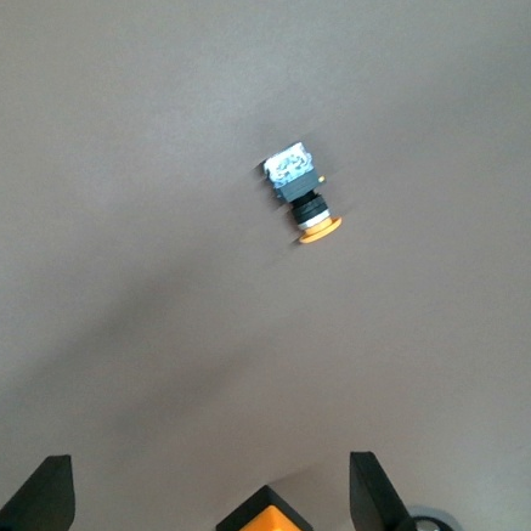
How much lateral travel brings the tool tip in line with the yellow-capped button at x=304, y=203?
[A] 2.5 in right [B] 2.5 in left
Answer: A
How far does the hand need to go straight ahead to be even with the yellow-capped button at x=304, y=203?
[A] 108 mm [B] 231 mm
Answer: B
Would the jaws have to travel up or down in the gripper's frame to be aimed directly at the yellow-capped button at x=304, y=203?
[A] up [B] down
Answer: A
